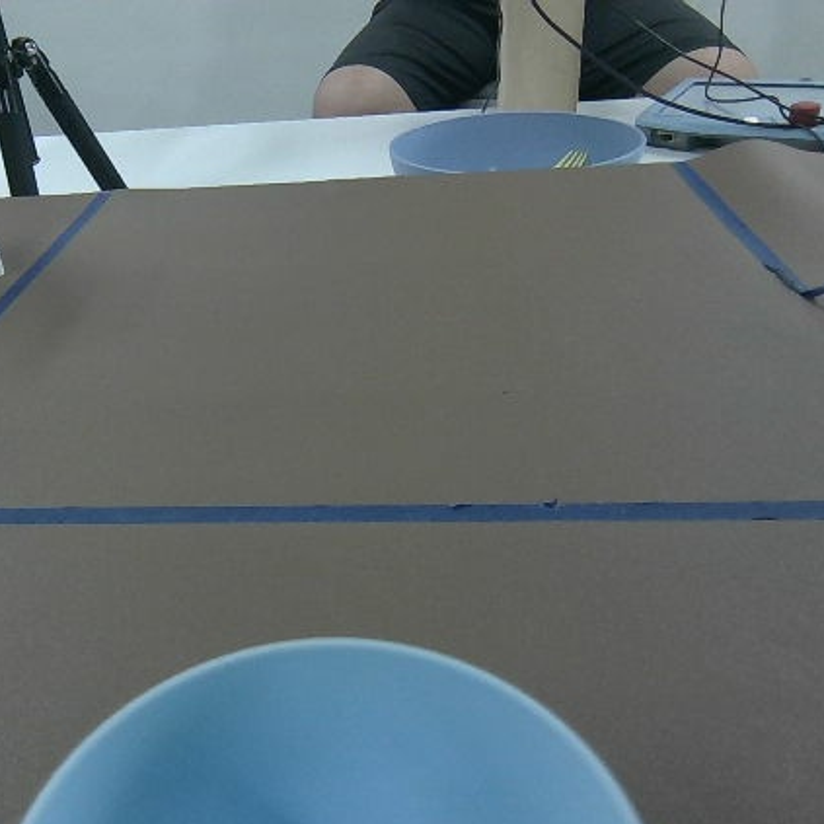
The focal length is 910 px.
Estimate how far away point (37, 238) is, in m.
0.59
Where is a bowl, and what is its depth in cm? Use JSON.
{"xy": [302, 787], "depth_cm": 14.1}
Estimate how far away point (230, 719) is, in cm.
13.2
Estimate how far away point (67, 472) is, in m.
0.35
